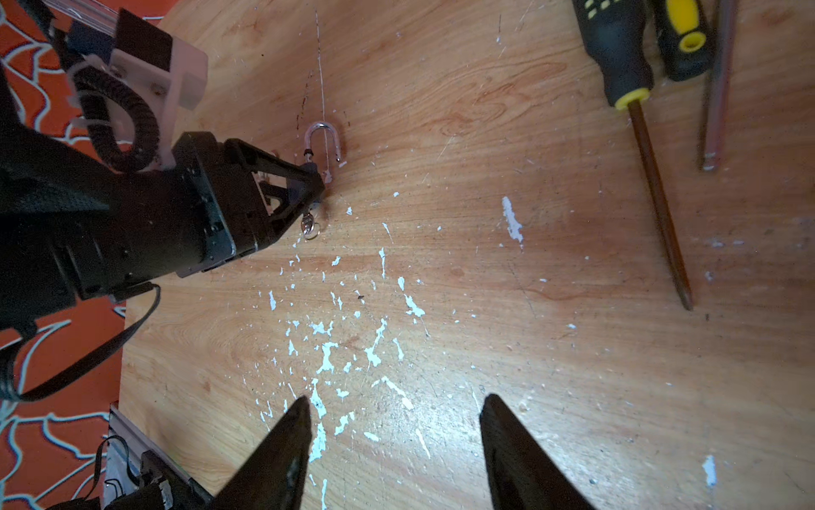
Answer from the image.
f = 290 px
Question: pointing at the thinner screwdriver @ (609,20): required horizontal and vertical move
A. left: 107 mm and up: 118 mm B. right: 107 mm and up: 118 mm C. left: 107 mm and down: 118 mm D. right: 107 mm and down: 118 mm
Answer: B

Question: If I'm looking through this camera, how far away is the thinner screwdriver @ (609,20)?
A. 80 mm B. 141 mm
Answer: B

